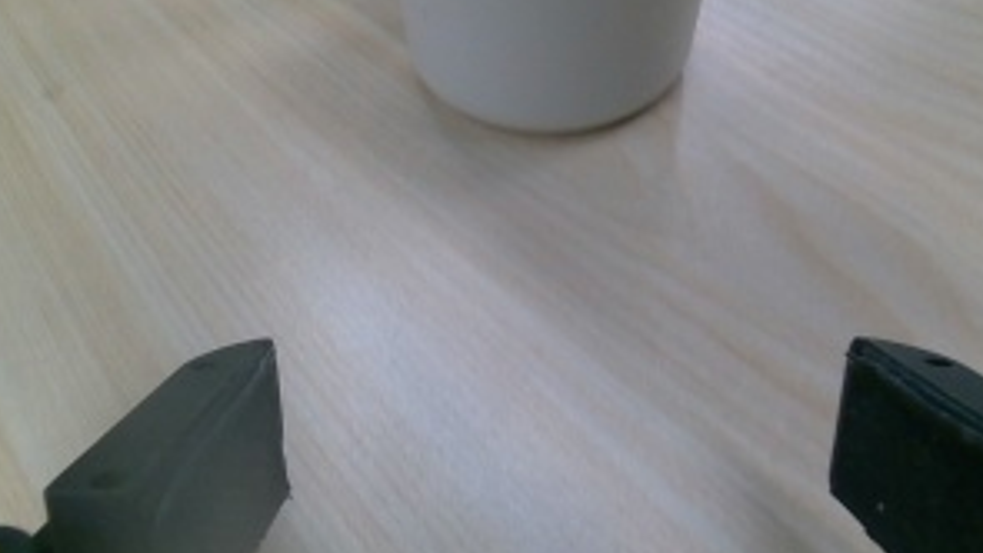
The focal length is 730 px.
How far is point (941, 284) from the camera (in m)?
0.140
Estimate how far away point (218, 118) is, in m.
0.185
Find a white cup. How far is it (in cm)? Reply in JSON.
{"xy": [548, 14], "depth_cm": 14.3}
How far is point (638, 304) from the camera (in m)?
0.142
